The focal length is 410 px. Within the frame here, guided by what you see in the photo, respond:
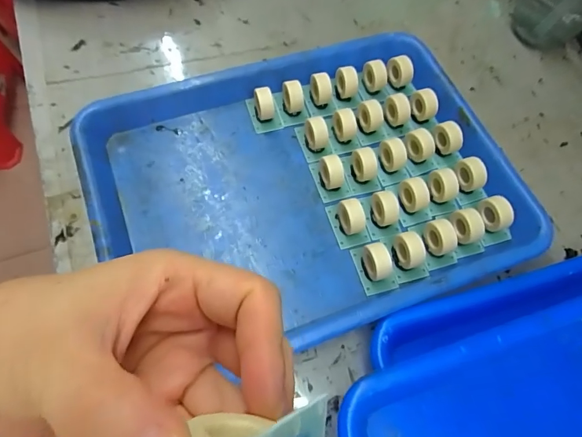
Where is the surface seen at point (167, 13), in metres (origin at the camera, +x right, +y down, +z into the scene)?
(-0.134, -0.222, 0.441)

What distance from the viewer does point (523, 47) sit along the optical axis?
44.3cm

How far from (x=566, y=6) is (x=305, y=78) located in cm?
27.8

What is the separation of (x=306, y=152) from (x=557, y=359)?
241 millimetres

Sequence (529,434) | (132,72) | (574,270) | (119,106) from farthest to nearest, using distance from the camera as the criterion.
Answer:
(132,72) → (119,106) → (574,270) → (529,434)

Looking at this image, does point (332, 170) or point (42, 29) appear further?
point (42, 29)

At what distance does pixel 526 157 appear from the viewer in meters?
0.382

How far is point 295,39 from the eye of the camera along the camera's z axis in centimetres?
42.4

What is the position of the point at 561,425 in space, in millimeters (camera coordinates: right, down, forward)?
(169, 129, 254)

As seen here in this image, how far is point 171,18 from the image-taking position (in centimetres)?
43.5

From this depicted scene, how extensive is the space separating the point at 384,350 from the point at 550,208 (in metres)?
0.216

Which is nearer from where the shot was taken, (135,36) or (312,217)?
(312,217)

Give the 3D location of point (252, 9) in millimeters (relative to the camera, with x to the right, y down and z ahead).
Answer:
(-41, -226, 439)

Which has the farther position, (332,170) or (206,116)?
(206,116)

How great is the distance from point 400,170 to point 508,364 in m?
0.170

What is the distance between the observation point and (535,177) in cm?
37.5

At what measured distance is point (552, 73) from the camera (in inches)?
16.99

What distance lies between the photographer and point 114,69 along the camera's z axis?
392 mm

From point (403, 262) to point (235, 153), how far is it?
17.1 cm

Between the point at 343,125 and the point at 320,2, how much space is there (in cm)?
18.1

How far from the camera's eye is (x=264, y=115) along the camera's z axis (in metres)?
0.363

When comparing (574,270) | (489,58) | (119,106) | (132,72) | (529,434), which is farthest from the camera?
(489,58)

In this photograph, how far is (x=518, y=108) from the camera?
1.339ft
